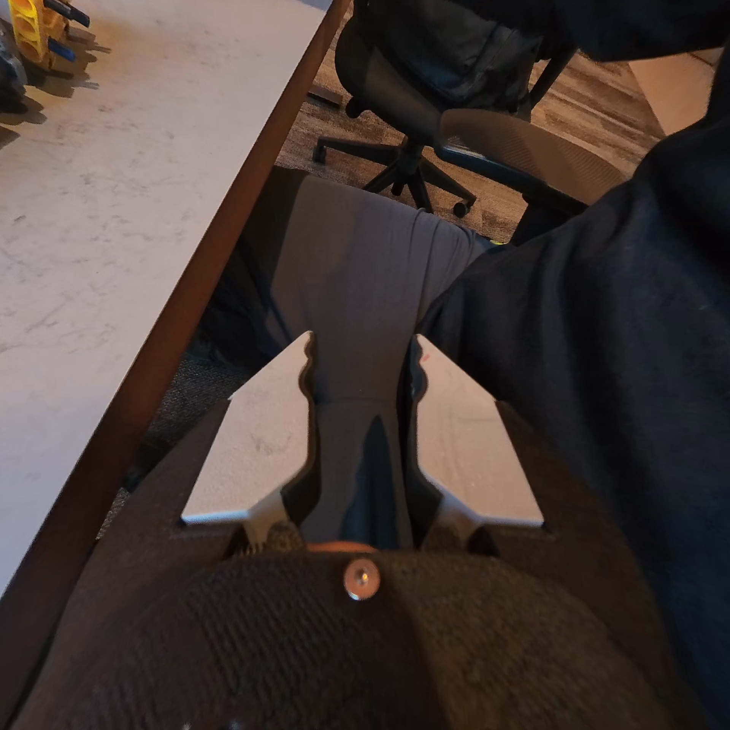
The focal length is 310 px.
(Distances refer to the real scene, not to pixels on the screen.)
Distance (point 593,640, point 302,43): 32.3 cm
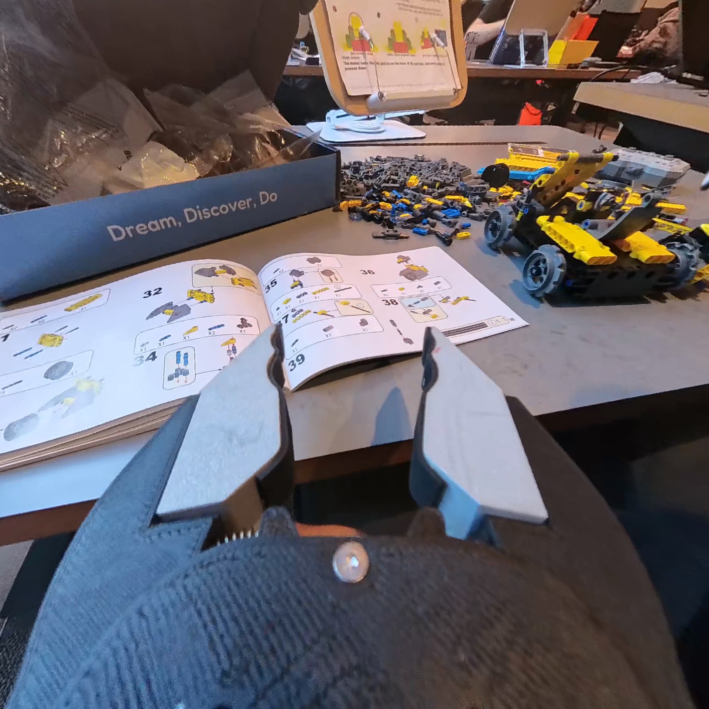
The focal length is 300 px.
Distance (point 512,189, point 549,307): 26.0 cm
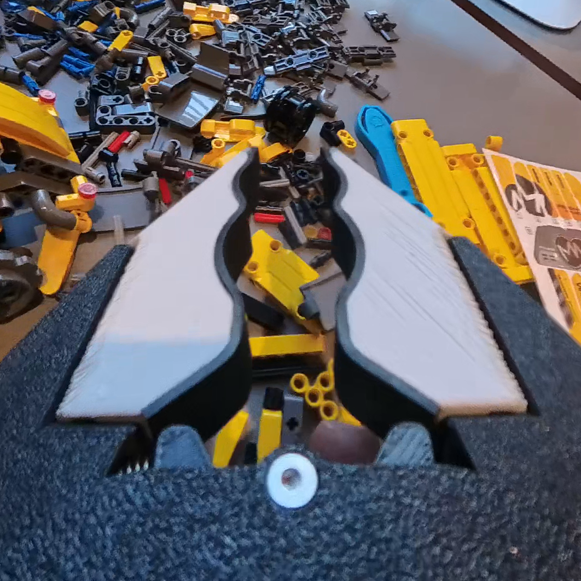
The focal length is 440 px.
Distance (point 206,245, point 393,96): 25.1 cm
